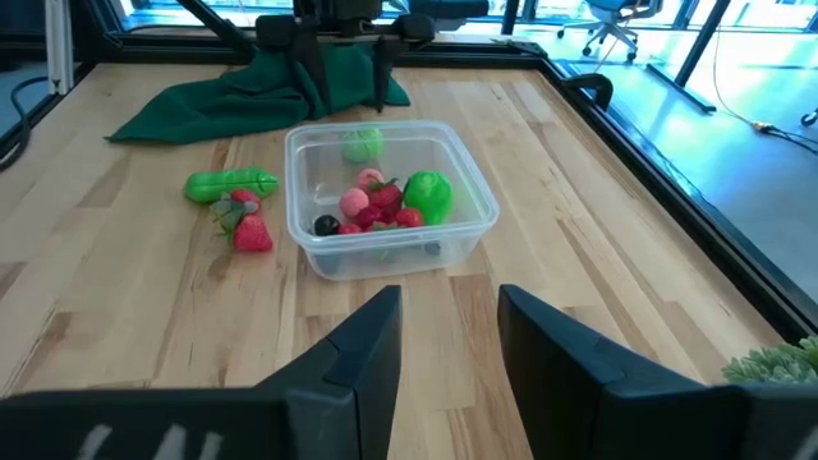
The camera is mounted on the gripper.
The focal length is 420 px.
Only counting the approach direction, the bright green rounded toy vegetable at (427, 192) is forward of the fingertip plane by 27 centimeters.
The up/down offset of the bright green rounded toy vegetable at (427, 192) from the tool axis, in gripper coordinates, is 4 centimeters down.
